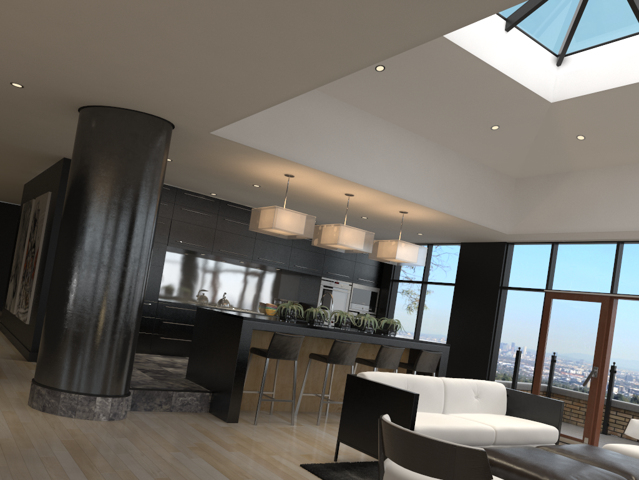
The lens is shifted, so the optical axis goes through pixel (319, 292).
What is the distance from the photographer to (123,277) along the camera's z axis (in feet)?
15.9

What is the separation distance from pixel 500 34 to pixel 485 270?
159 inches

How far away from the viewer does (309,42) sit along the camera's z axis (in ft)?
10.3

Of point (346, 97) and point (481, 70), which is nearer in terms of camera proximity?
point (481, 70)

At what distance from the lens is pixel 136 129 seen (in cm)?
487

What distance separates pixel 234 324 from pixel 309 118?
231cm

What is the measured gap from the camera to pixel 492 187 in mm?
7627

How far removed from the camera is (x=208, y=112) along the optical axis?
4.62 m

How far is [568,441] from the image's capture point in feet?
23.9

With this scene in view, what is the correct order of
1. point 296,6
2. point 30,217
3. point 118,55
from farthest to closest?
1. point 30,217
2. point 118,55
3. point 296,6

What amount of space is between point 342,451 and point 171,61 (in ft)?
11.5

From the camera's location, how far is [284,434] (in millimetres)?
5362

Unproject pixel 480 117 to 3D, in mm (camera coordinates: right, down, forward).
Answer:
(1867, -2038, 6402)

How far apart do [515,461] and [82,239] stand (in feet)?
12.8

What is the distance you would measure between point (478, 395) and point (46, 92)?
4.83 metres

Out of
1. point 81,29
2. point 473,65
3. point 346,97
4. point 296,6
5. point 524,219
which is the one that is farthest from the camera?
point 524,219

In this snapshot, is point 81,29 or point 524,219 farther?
point 524,219

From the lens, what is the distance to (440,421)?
14.5 feet

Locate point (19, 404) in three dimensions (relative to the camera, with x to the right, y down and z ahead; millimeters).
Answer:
(-2692, 1000, 4936)

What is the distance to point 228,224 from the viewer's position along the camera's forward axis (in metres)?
8.74

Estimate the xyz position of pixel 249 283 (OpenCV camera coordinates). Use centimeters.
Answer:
(-125, -17, 979)

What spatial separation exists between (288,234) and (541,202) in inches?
142

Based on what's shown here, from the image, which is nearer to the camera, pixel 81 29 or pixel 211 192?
pixel 81 29
